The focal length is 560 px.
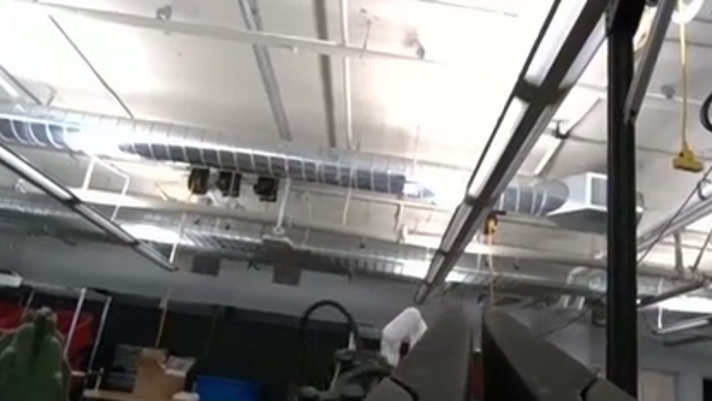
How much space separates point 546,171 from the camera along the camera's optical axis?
12.303 feet

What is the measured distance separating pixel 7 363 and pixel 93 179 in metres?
4.622

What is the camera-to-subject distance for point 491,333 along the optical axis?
9.2cm

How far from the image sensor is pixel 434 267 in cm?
455.3

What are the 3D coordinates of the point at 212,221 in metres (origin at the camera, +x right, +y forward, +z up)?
(-1.200, 4.915, -0.185)

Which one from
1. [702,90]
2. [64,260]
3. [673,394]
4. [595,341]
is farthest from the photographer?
[64,260]

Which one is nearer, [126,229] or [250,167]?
[250,167]

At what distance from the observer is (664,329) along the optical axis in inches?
180.43

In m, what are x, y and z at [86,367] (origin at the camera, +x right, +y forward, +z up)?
(-1.788, 3.880, -1.125)

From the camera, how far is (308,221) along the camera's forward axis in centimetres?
485.6

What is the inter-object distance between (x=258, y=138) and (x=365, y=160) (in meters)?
0.717

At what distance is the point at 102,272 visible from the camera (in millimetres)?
5135

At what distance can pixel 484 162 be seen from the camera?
2973 millimetres

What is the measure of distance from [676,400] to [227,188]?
4.056 m

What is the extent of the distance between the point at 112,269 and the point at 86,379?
5.199 feet

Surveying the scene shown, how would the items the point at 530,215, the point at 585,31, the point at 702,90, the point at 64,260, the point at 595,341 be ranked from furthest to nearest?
the point at 64,260, the point at 595,341, the point at 530,215, the point at 702,90, the point at 585,31

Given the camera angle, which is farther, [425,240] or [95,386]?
[425,240]

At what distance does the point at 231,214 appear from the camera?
4739 millimetres

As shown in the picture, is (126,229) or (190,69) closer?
(190,69)

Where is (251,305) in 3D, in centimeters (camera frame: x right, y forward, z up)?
(-89.4, 496.3, -92.5)

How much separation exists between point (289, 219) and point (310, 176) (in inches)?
43.26

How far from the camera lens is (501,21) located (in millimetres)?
2661

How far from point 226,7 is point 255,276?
9.013 ft
